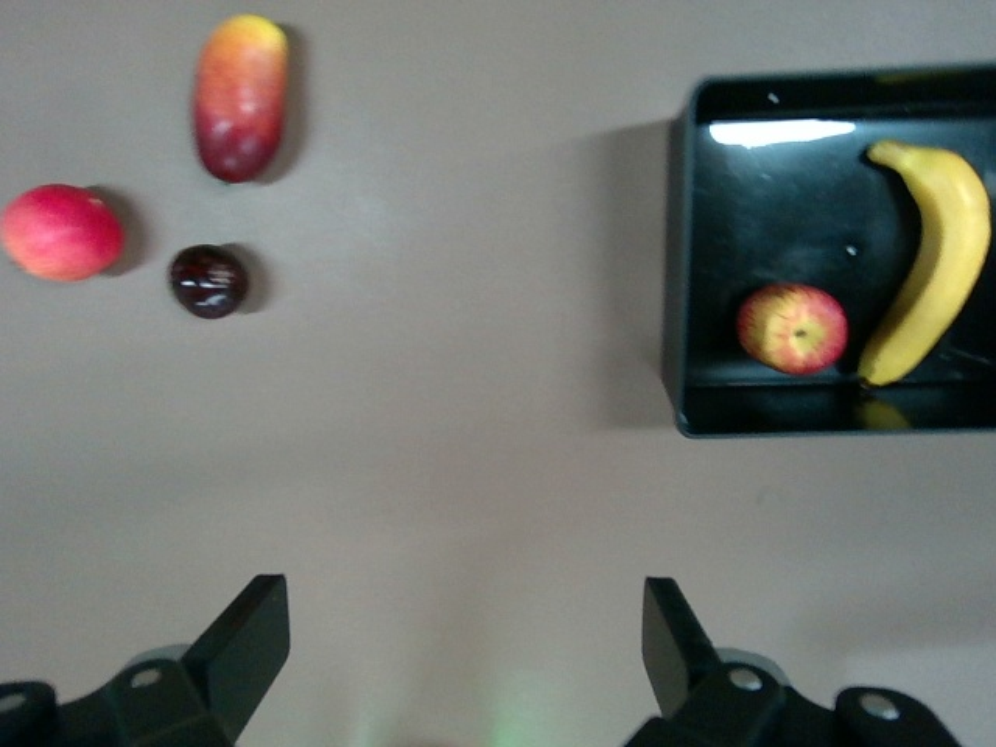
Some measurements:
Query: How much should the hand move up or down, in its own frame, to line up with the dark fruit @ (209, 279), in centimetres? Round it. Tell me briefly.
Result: It's 11cm up.
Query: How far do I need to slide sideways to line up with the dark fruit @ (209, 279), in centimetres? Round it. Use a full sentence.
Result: The lateral shift required before the jaws line up with the dark fruit @ (209, 279) is 22cm to the left.
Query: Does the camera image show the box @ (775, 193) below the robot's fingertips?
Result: No.
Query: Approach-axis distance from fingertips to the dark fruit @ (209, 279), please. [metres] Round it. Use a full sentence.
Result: The forward offset of the dark fruit @ (209, 279) from the gripper's fingertips along the gripper's axis is 0.32m.
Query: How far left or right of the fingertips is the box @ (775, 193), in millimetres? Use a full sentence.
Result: The left/right displacement of the box @ (775, 193) relative to the tool tip is 228mm to the right.
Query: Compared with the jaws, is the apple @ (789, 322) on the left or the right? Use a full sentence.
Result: Relative to the end effector, the apple @ (789, 322) falls on the right.
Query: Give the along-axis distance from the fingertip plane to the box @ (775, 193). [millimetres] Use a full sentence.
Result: Measured along the approach axis, the fingertips are short of the box @ (775, 193) by 334mm.
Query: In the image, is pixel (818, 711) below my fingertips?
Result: Yes.
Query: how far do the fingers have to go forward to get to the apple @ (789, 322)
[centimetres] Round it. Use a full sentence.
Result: Depth-wise, along the approach, the apple @ (789, 322) lies in front of the fingers by 29cm.
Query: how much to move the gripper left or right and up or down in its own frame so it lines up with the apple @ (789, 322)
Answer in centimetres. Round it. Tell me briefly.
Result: Move 22cm to the right and 8cm up.
